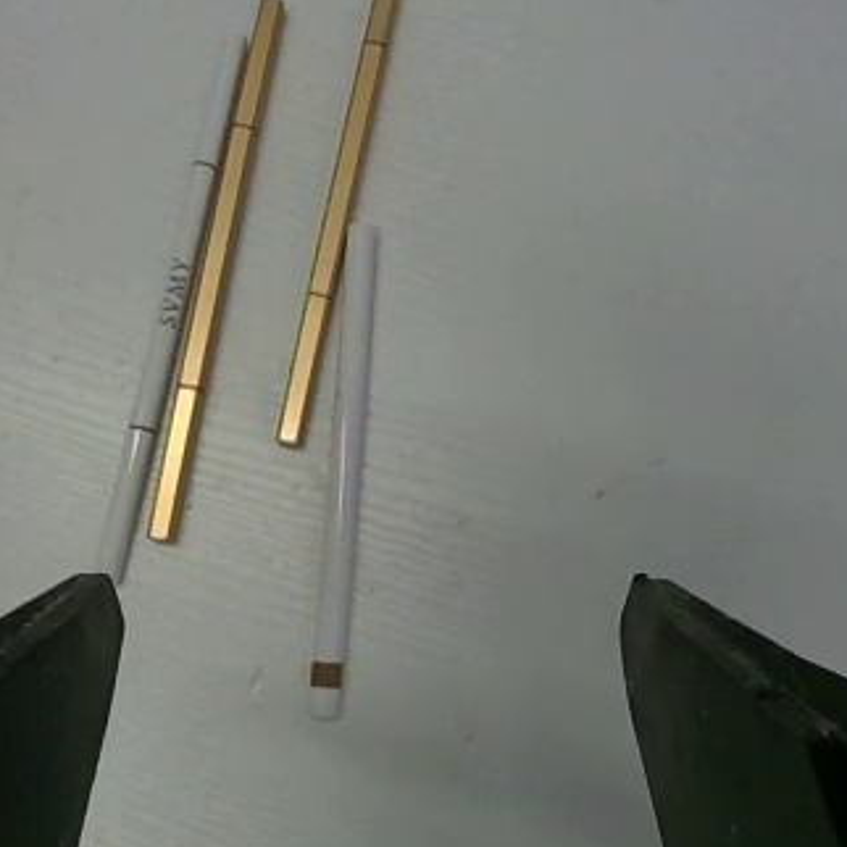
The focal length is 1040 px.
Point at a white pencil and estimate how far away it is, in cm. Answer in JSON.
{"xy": [364, 240], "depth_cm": 27.2}
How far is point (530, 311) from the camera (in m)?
0.270
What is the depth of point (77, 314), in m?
0.273
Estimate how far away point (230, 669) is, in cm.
25.6
